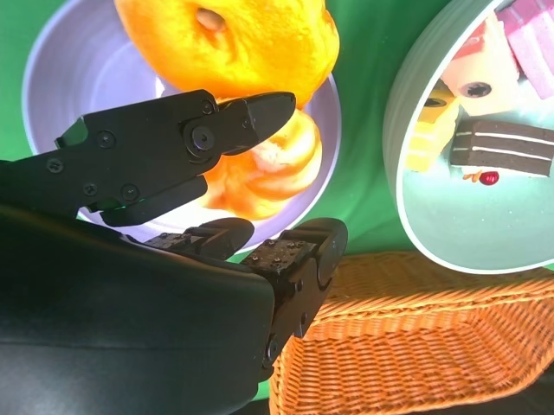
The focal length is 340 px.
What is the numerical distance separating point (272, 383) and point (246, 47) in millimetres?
272

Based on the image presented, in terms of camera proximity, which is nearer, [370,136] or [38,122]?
[38,122]

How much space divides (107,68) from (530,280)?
351 millimetres

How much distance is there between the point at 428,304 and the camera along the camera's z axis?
0.853ft

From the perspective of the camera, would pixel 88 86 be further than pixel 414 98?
Yes

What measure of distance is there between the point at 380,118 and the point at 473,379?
0.33 metres

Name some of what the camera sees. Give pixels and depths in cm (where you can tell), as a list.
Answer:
- plate (79, 60): 20.0 cm
- basket (415, 347): 40.1 cm
- swirled bread (277, 173)

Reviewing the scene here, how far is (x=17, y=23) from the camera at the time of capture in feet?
0.63

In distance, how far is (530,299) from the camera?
271 millimetres

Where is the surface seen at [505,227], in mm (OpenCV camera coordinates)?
(171, 16, 254)

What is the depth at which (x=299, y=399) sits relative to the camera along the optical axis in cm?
35.6

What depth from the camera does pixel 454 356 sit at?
0.40 m

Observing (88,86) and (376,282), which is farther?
(376,282)

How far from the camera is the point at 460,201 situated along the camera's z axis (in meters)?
0.27

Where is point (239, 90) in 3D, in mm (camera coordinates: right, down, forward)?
(-20, -57, 164)

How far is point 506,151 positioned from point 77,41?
293 millimetres

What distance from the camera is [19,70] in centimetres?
20.4

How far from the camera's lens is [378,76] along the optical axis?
23.6 cm
